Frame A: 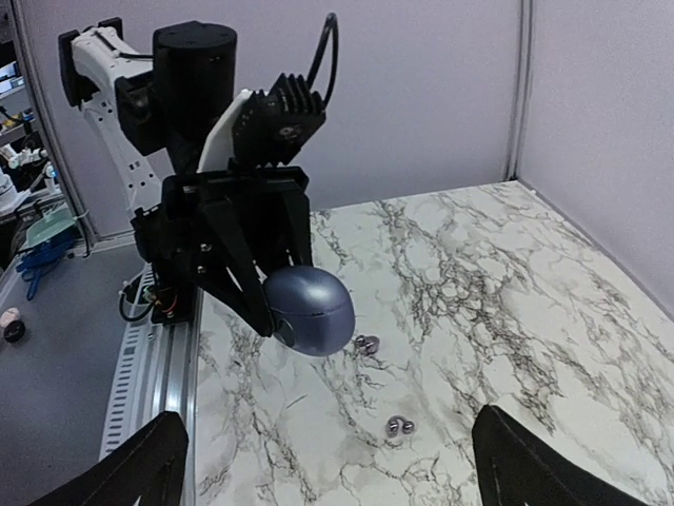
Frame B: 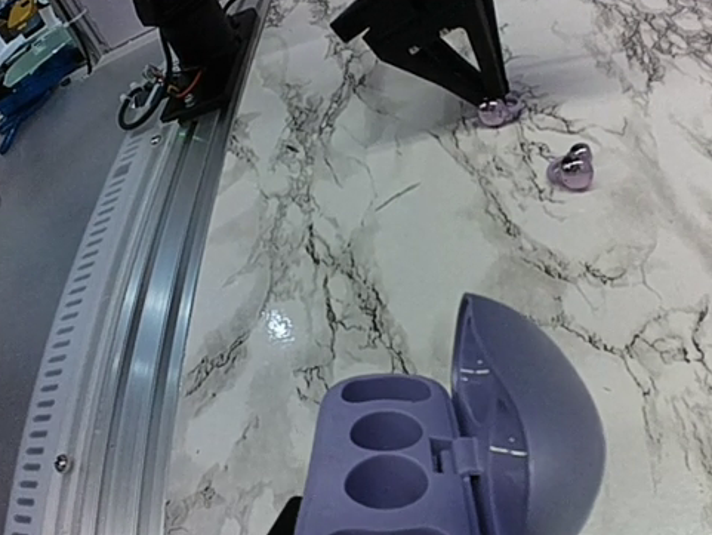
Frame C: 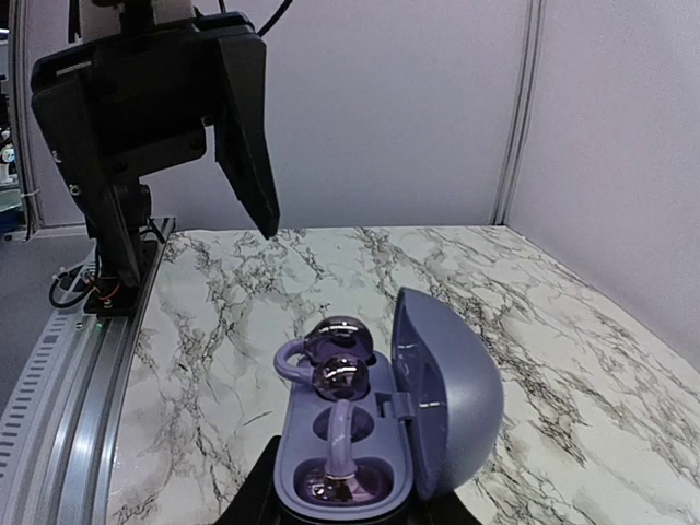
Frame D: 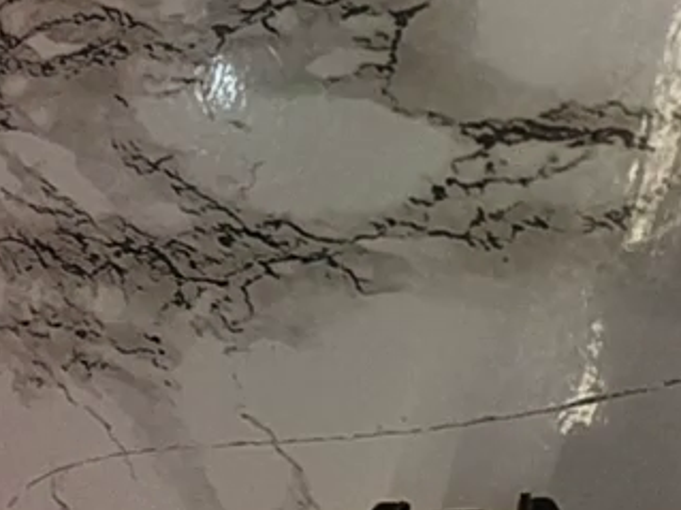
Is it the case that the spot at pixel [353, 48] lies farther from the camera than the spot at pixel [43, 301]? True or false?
false
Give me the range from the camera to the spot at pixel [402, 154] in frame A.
The spot at pixel [402, 154] in frame A sits about 764 millimeters away.
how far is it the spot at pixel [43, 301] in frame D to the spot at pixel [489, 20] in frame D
Close to 119 millimeters.
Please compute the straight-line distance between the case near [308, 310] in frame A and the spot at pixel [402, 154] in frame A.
It comes to 663 millimeters.
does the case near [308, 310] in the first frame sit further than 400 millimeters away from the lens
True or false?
false
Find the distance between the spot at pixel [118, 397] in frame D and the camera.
Roughly 156 millimeters from the viewpoint.
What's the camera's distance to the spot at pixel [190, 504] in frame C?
The camera is 210 millimeters from the spot at pixel [190, 504] in frame C.
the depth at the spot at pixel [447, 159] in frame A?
Somewhere near 795 millimeters.
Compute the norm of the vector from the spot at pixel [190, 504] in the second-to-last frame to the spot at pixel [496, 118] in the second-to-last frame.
Best guess: 873 millimeters.
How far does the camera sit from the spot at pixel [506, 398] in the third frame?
The camera is 333 millimeters from the spot at pixel [506, 398] in the third frame.
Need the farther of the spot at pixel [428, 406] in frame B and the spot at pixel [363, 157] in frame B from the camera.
The spot at pixel [363, 157] in frame B is further away.
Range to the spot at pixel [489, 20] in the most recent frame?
Roughly 128 millimeters.
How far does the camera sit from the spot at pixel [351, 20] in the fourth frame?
About 140 millimeters from the camera.
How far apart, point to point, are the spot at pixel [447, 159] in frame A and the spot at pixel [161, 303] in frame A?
Looks like 667 millimeters.
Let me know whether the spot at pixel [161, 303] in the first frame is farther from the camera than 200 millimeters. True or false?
true
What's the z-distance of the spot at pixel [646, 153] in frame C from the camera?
Looks like 475 millimeters.
